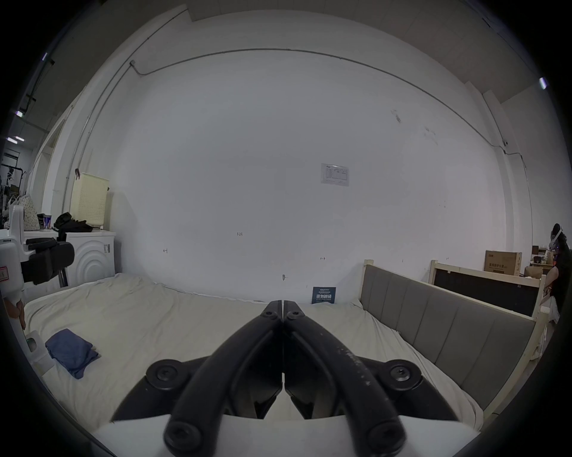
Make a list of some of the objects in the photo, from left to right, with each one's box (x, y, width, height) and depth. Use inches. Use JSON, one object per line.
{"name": "dark blue sign", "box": [311, 287, 25, 17], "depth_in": 46.7}
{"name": "white paper notice", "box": [321, 163, 28, 23], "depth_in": 48.0}

